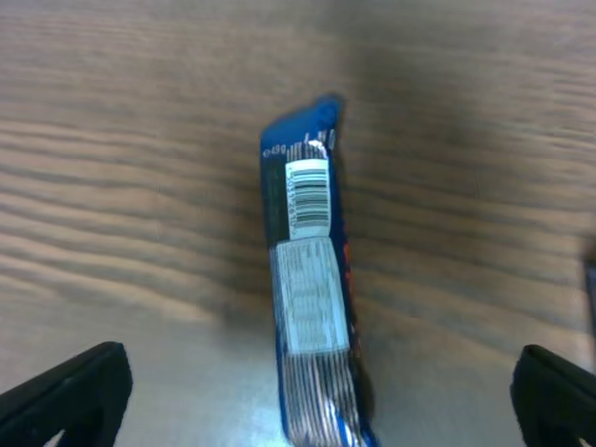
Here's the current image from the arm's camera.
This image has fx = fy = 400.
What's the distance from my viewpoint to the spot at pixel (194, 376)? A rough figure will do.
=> 17 cm
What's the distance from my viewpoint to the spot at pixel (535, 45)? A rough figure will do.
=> 18 cm
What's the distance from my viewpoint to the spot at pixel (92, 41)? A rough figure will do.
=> 21 cm
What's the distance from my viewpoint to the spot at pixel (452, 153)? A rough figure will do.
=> 18 cm
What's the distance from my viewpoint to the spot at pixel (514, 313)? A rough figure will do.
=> 16 cm
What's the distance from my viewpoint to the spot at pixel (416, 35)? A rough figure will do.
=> 19 cm
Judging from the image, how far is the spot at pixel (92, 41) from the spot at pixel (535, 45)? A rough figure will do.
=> 22 cm
